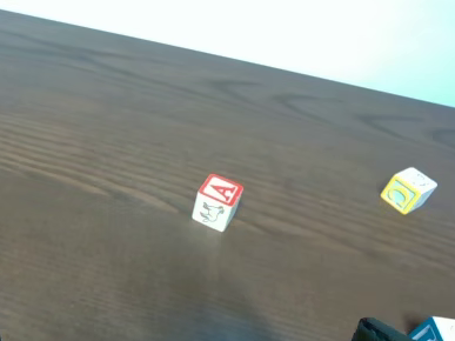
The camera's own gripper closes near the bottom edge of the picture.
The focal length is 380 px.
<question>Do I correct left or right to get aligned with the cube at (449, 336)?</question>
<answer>right</answer>
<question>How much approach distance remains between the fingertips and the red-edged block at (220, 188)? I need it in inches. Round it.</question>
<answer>approx. 8 inches</answer>
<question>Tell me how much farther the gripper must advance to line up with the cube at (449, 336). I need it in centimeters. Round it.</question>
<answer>approx. 11 centimeters</answer>
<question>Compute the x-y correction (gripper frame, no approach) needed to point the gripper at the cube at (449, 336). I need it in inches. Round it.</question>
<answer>7 inches right, 4 inches down</answer>
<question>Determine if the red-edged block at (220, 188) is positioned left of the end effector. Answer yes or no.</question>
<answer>no</answer>
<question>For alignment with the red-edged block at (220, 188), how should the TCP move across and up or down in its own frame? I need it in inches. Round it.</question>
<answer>2 inches right, 2 inches down</answer>
